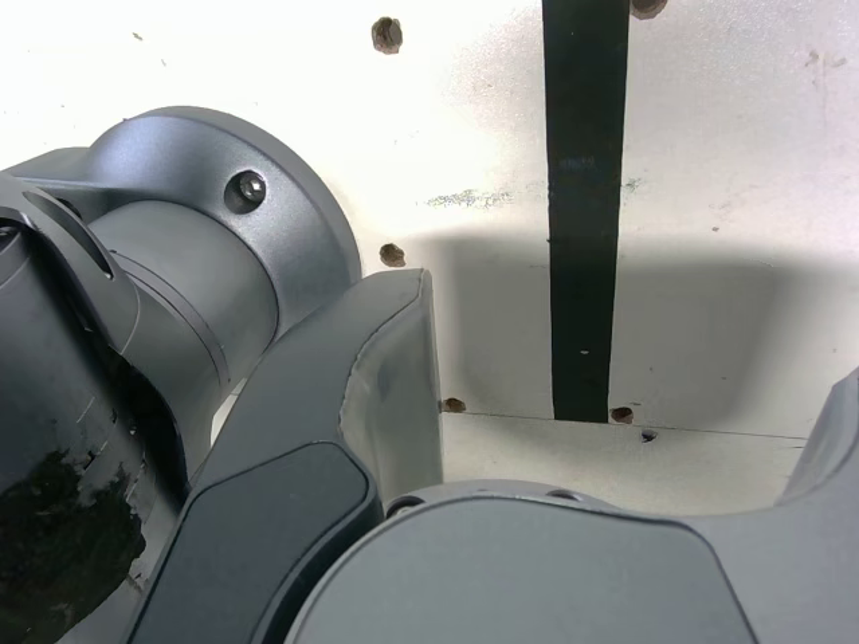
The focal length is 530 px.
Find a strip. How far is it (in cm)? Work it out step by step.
Position in the image: (584, 200)
Edge pixels: (548, 211), (619, 211)
Span in pixels = 619 - 548 = 71 px
Actual span ≈ 2.0 cm
Depth = focal length × actual span / span in pixels = 530 × 2.0 / 71 = 14.9 cm
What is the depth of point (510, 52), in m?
0.134
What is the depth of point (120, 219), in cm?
14.9
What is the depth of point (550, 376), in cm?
19.3
